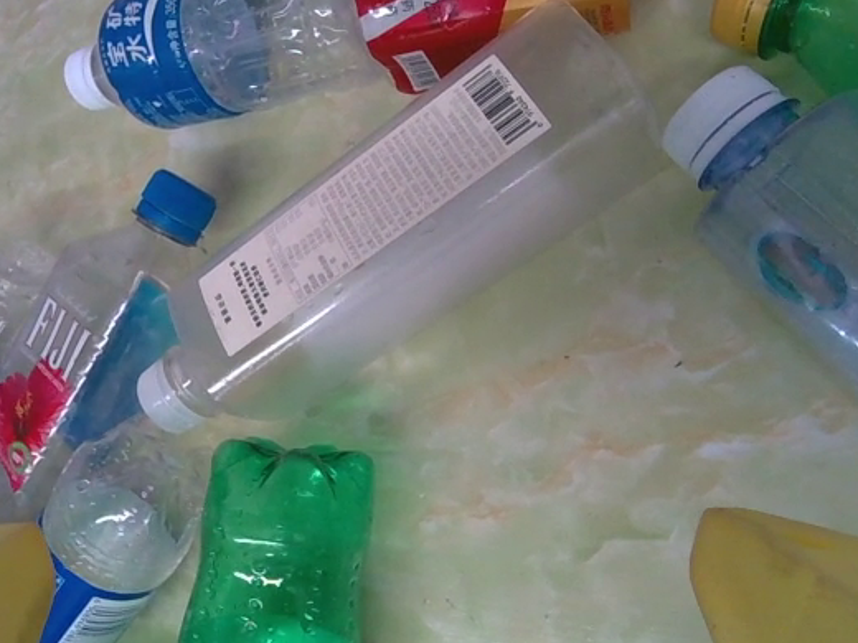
<question>If the small blue-labelled bottle at column 98, row 561 started tipping sideways toward the green bottle at column 274, row 561, which side of the small blue-labelled bottle at column 98, row 561, right or left as the camera sees it, would need a brace?</question>
<answer>right</answer>
<question>With the photo rotated by two full turns, is the green bottle at column 274, row 561 to the right or left of the small blue-labelled bottle at column 98, row 561?</question>
<answer>right</answer>
